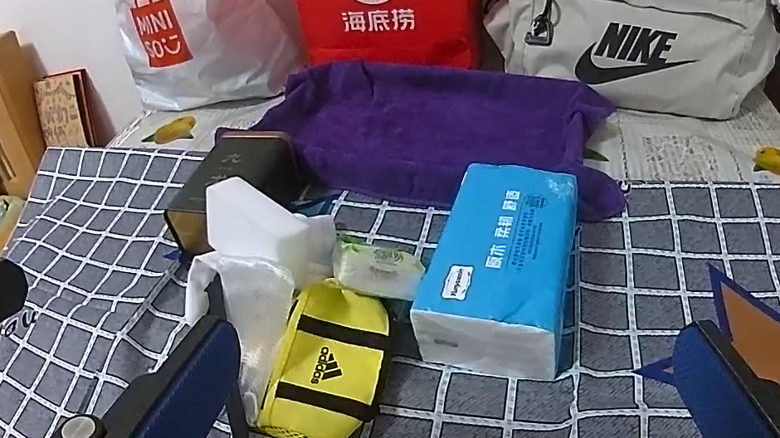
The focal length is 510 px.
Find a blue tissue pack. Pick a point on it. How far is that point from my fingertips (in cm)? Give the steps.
Where the fingertips would meet: at (461, 314), depth ≈ 12.9 cm
Blue tissue pack: at (489, 300), depth ≈ 29.2 cm
Forward = object depth - fingertip depth = 29.2 - 12.9 = 16.3 cm
Right of the fingertips ≈ 1.8 cm
Down from the fingertips ≈ 3.7 cm
Straight-line distance = sqrt(forward^2 + right^2 + down^2) = sqrt(16.3^2 + 1.8^2 + 3.7^2) = 16.8 cm
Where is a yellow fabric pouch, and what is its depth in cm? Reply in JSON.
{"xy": [324, 386], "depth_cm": 28.3}
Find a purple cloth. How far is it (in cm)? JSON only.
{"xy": [397, 132], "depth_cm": 55.4}
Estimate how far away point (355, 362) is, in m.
0.297
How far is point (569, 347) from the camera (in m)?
0.320
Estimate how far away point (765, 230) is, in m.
0.387
